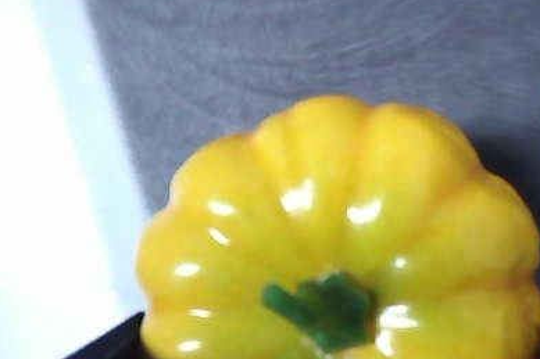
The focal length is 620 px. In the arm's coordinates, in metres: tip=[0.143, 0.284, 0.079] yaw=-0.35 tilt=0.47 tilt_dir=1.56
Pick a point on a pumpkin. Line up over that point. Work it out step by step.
Pumpkin: pixel (338, 300)
Going straight down, the gripper lands at: (346, 331)
Offset right in the picture ≈ 0.004 m
Offset up in the picture ≈ 0.010 m
Picture right, in the arm's axes = (cos(yaw), sin(yaw)) = (cos(-0.35), sin(-0.35)) = (0.939, -0.343)
Picture up, in the arm's axes = (-sin(yaw), cos(yaw)) = (0.343, 0.939)
Move = offset right × picture right + offset up × picture up = 0.004 × (0.939, -0.343) + 0.010 × (0.343, 0.939) = (0.007, 0.008) m
Target = tip + move = (0.143, 0.284) + (0.007, 0.008) = (0.150, 0.292) m
Distance to move = √(0.007² + 0.008²) = 0.011 m
Already lined up (within 0.02 m)? 0.011 < 0.02, so yes
